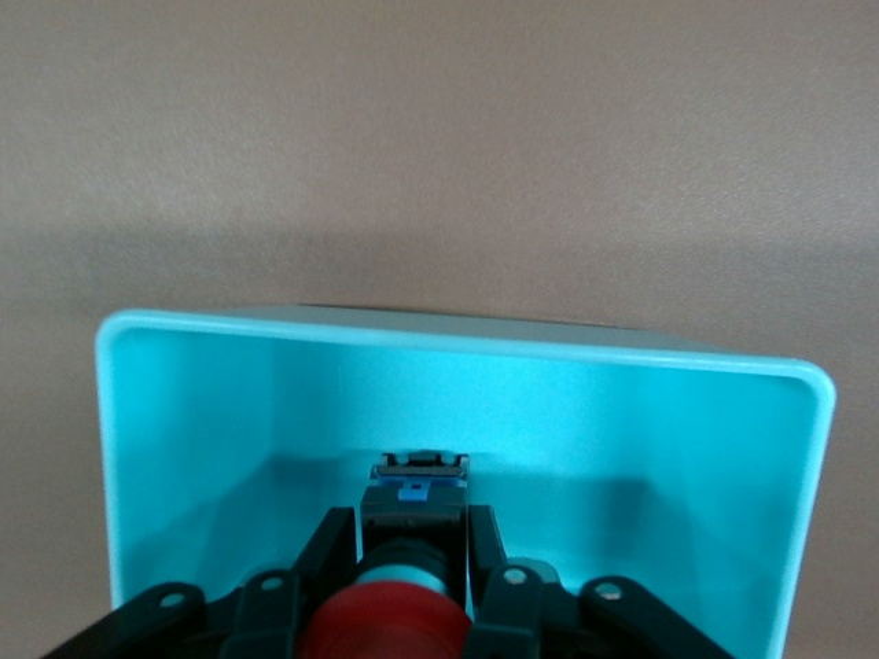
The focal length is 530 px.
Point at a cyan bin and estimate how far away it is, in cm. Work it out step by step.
Position in the image: (455, 338)
Endpoints: (104, 444), (811, 504)
Span in pixels = √((811 - 104)² + (504 - 444)²) = 710 px
Physical span ≈ 15.3 cm
Depth = focal length · physical span / span in pixels = 530 · 15.3 / 710 = 11.4 cm
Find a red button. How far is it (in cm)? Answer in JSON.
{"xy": [385, 621], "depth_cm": 10.5}
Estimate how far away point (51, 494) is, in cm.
19.4
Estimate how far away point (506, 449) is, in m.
0.183
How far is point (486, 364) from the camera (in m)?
0.176
